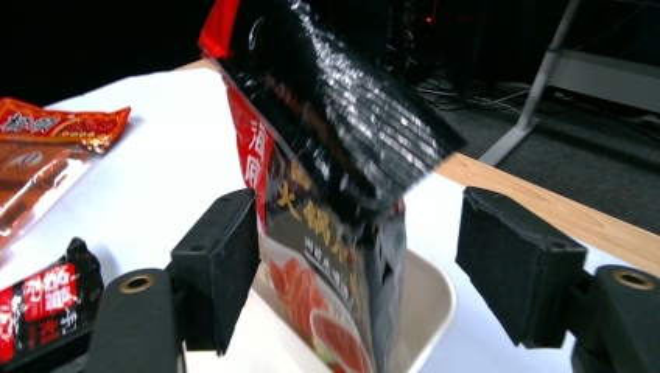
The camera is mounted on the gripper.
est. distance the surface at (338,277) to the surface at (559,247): 0.09 m
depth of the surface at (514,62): 1.80 m
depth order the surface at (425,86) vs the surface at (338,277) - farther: the surface at (425,86)
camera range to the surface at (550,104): 1.77 m
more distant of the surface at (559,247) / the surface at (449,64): the surface at (449,64)
